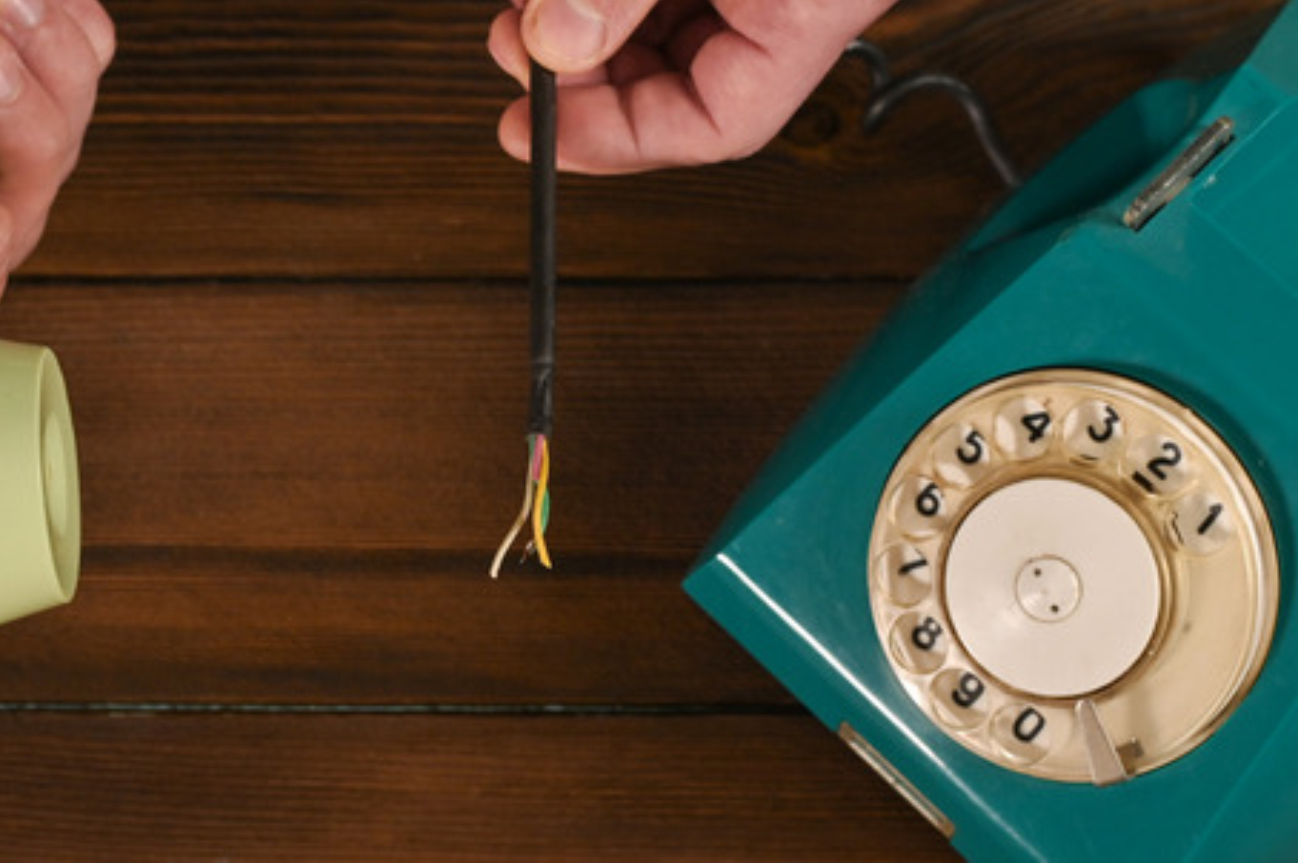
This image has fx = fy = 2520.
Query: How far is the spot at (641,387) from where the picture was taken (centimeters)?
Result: 60.1 centimeters
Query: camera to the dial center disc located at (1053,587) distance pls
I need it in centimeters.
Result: 51.9 centimeters
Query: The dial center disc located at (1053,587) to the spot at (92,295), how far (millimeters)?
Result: 238 millimeters
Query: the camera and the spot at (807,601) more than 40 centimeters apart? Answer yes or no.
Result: yes
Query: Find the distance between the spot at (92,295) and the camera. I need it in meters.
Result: 0.606 meters
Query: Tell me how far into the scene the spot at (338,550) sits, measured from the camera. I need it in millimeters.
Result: 594 millimeters
